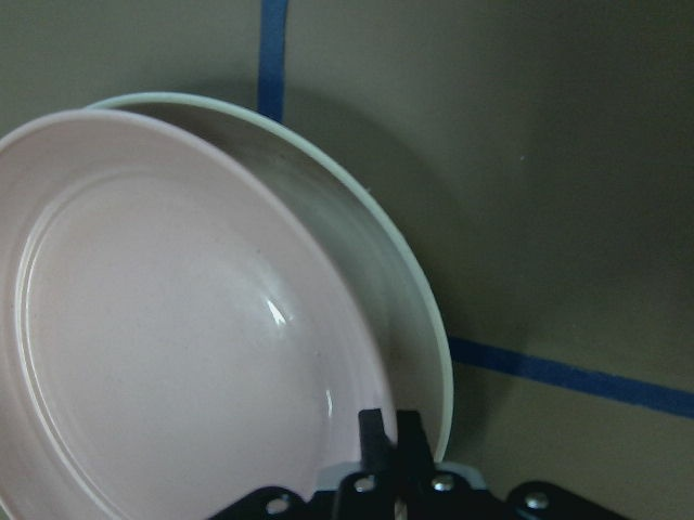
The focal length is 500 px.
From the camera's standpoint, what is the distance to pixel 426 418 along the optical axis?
0.174 meters

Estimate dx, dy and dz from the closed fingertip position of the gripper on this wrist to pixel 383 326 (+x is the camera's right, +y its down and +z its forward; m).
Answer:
(-0.001, -0.036, 0.007)

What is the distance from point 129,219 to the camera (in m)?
0.174

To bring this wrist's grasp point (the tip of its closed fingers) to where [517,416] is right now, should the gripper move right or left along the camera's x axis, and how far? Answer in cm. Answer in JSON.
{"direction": "right", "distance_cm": 5.3}

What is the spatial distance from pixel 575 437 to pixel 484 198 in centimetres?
9.9

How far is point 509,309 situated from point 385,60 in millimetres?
98

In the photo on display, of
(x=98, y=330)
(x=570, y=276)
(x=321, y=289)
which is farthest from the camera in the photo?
(x=98, y=330)

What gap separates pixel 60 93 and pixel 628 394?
10.04 inches

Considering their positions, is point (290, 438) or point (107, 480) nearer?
point (290, 438)

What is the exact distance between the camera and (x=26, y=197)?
7.12 inches

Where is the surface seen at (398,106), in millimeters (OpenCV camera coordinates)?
(17, -53, 172)

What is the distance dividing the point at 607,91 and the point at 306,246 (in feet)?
0.336

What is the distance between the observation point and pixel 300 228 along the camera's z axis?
141 mm

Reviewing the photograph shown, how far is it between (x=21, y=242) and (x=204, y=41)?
0.346 ft

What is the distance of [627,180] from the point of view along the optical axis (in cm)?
15.8

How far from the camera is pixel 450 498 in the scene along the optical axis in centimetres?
10.8

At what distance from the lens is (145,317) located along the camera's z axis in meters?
0.183

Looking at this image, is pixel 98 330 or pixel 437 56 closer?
pixel 437 56

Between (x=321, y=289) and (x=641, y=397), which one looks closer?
(x=321, y=289)

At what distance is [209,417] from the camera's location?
18.3cm

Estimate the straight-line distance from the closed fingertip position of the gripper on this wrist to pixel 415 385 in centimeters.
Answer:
2.1

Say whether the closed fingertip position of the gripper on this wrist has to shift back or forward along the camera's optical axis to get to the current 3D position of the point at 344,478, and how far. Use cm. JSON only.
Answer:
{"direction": "back", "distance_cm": 4.1}

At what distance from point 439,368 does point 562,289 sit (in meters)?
0.051

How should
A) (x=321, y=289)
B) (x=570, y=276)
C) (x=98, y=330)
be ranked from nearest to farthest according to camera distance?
(x=321, y=289) → (x=570, y=276) → (x=98, y=330)

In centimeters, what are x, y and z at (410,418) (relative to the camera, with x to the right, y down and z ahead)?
(1.8, 4.7, 14.9)

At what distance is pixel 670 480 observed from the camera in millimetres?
185

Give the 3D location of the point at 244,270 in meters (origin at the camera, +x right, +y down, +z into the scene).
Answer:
(-0.034, 0.003, 0.161)
